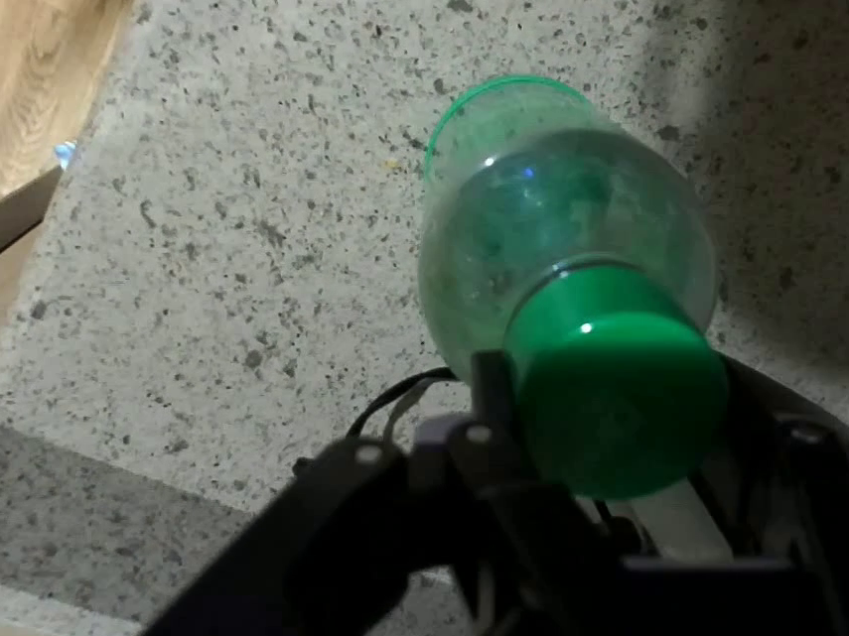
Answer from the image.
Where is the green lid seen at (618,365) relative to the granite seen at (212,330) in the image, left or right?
right
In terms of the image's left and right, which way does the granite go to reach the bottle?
right
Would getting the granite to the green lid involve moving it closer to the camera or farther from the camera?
closer
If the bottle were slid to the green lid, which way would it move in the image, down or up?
down
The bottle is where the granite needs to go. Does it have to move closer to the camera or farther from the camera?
closer
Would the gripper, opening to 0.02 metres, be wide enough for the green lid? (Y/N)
N
